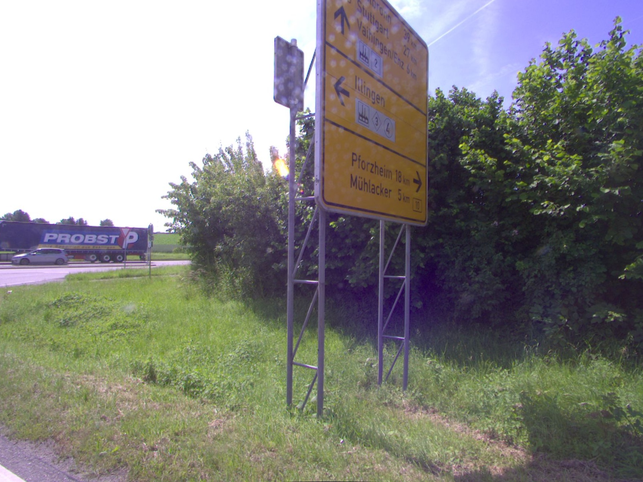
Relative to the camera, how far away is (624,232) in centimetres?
610

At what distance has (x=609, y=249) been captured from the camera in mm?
6220

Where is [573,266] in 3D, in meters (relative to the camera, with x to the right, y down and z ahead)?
(4.24, 0.41, 6.57)

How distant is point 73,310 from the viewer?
1015cm

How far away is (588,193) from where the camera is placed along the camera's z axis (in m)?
5.94

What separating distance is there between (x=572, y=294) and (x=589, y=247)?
78 centimetres

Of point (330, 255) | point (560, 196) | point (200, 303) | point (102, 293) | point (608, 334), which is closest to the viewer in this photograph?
point (608, 334)

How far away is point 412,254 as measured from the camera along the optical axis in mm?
7446

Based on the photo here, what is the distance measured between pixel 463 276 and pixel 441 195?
1.87 m

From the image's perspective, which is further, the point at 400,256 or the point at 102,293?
the point at 102,293

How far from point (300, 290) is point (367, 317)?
320 cm

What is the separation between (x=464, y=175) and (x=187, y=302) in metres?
8.20

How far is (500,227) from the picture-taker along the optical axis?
291 inches

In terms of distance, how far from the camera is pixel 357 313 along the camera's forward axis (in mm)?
8593

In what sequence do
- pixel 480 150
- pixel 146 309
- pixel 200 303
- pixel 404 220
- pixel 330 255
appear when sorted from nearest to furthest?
pixel 404 220 < pixel 480 150 < pixel 330 255 < pixel 146 309 < pixel 200 303

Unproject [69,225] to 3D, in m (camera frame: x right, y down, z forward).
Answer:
(-26.72, -1.61, 42.35)

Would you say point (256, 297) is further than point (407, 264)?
Yes

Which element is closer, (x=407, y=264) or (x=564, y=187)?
(x=564, y=187)

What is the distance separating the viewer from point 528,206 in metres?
7.30

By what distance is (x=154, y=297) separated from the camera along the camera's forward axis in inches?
474

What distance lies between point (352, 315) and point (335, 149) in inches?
211

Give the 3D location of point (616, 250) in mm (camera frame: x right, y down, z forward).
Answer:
(4748, 140, 6264)

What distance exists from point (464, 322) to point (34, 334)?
828 centimetres
